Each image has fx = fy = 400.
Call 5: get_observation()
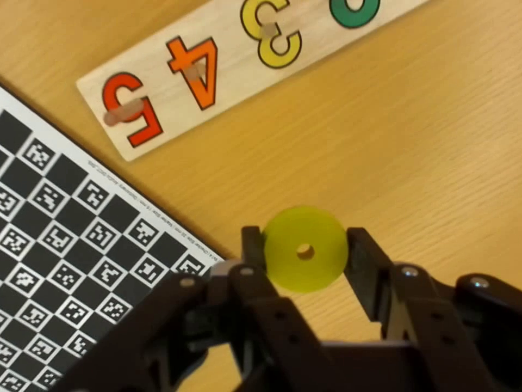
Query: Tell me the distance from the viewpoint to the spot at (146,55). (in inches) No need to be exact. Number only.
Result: 9
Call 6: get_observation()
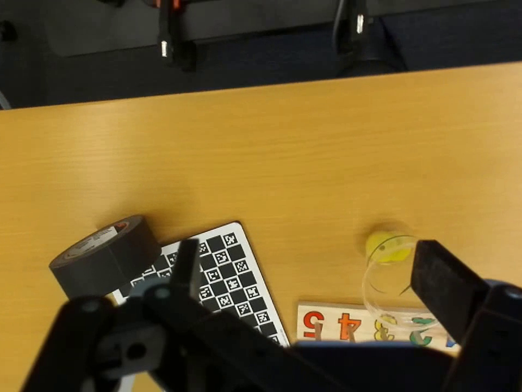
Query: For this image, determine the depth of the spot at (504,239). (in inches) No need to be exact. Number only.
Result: 19
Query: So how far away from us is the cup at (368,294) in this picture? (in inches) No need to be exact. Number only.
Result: 21
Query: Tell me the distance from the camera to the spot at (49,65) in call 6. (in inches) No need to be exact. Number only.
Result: 55
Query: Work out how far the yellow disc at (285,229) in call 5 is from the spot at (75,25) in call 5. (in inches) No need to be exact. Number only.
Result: 7
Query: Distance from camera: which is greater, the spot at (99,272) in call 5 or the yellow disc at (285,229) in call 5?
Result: spot at (99,272) in call 5
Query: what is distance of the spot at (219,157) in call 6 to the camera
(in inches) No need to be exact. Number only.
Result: 19
